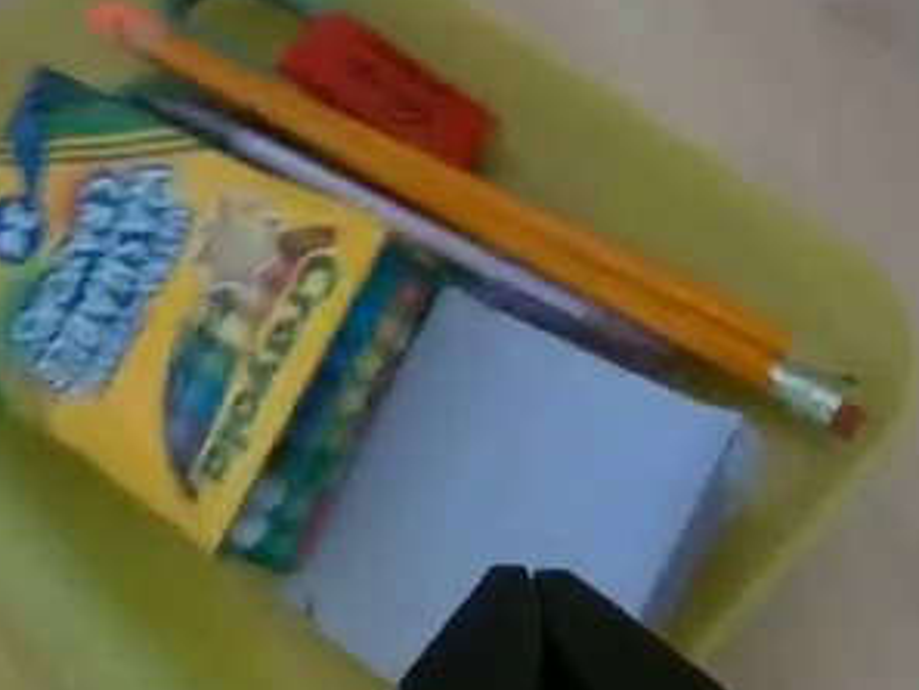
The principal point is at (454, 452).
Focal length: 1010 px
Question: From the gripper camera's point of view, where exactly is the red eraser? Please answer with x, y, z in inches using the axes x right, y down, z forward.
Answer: (-0.6, -3.3, 8.9)

